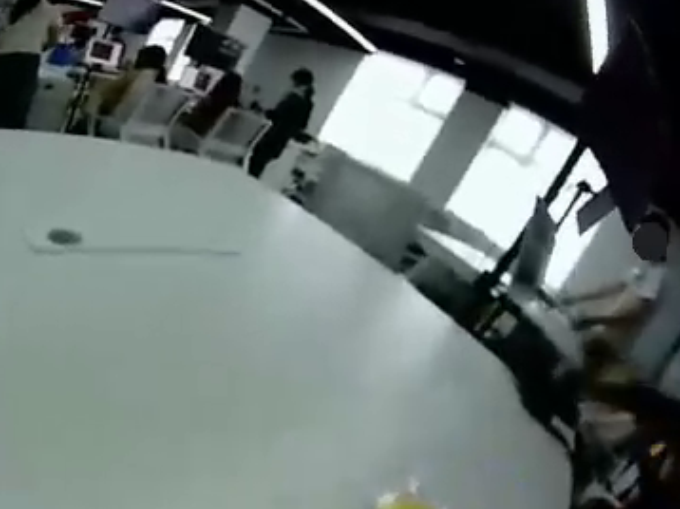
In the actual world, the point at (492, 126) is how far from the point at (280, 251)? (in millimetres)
approx. 4675 millimetres
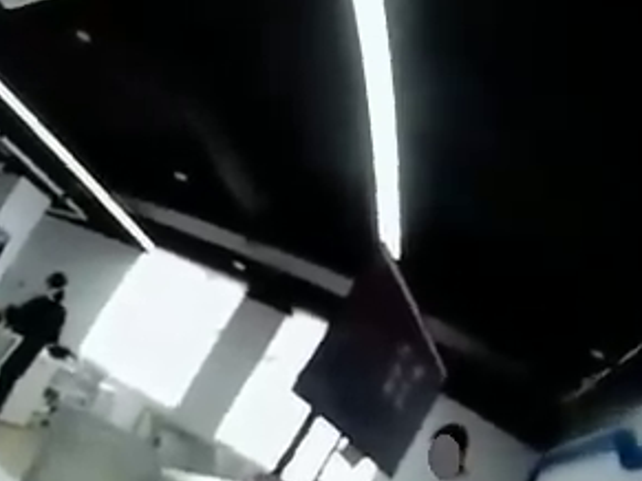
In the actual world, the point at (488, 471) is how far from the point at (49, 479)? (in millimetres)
approx. 4033 millimetres
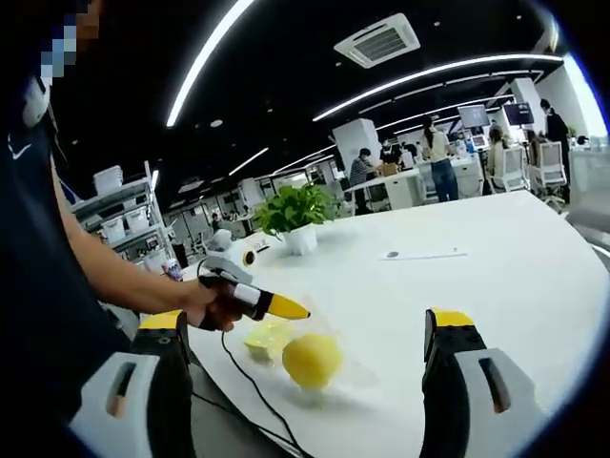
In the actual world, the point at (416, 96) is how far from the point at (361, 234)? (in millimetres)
approx. 5438 millimetres
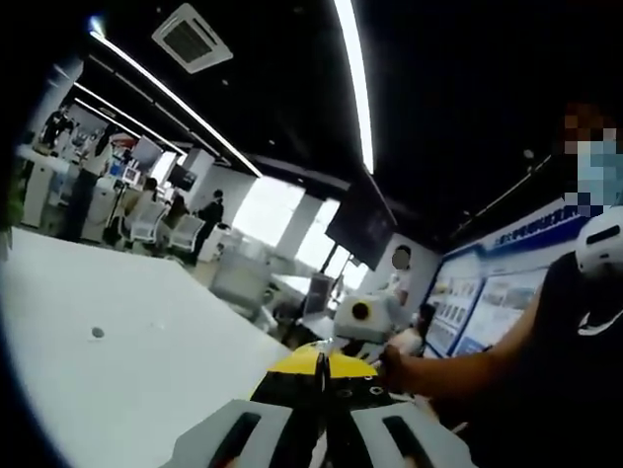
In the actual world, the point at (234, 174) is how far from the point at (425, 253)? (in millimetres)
approx. 5676 millimetres
